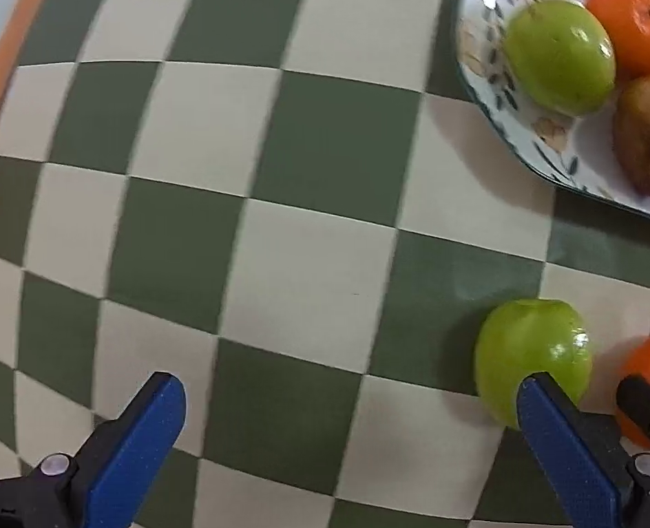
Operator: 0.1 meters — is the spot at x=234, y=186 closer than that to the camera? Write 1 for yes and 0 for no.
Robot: 0
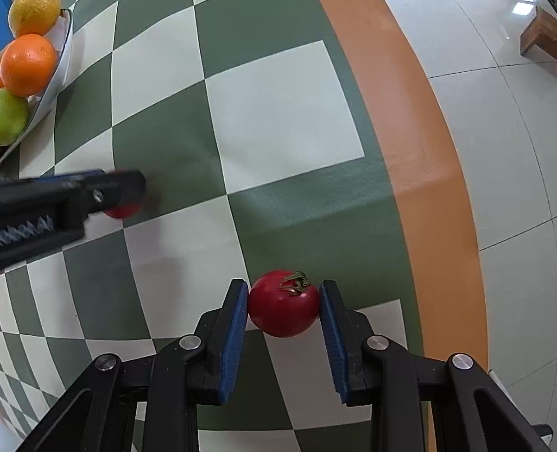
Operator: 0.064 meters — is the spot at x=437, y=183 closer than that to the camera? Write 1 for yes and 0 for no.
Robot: 0
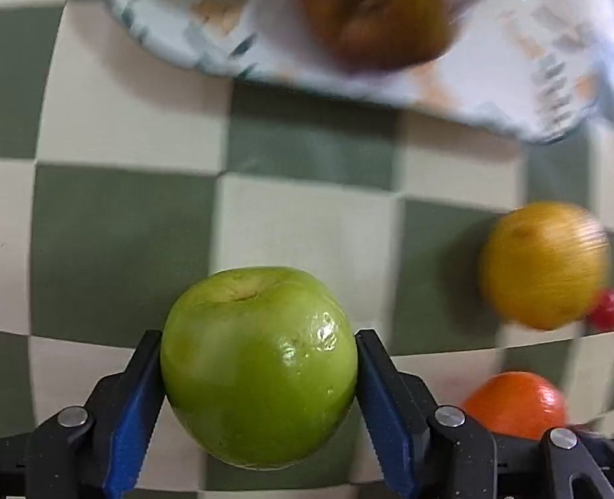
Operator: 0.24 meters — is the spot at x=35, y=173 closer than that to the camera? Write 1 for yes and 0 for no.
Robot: 1
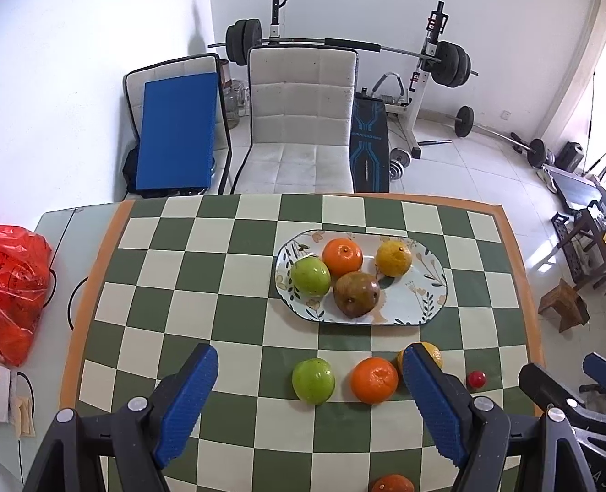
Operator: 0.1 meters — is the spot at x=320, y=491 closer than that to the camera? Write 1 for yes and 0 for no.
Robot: 0
